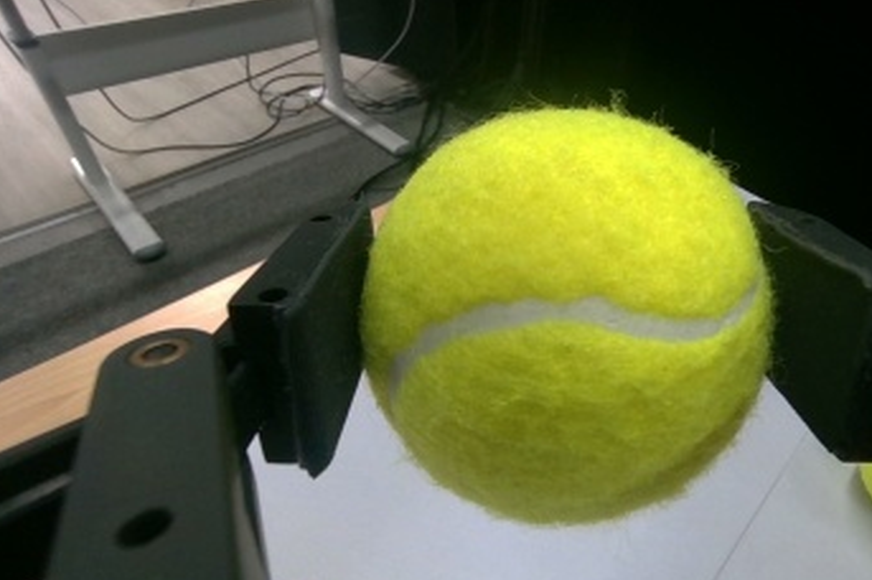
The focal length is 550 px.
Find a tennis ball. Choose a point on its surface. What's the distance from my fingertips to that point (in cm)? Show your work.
Where the fingertips would meet: pixel (545, 263), depth ≈ 10.8 cm
Tennis ball: pixel (568, 314), depth ≈ 7.5 cm
Forward = object depth - fingertip depth = 7.5 - 10.8 = -3.3 cm
Right of the fingertips ≈ 0.2 cm
Down from the fingertips ≈ 0.8 cm
Distance = sqrt(forward^2 + right^2 + down^2) = sqrt((-3.3)^2 + 0.2^2 + 0.8^2) = 3.4 cm
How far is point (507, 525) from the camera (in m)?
0.30
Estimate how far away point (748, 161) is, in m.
1.27
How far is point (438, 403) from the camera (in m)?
0.08
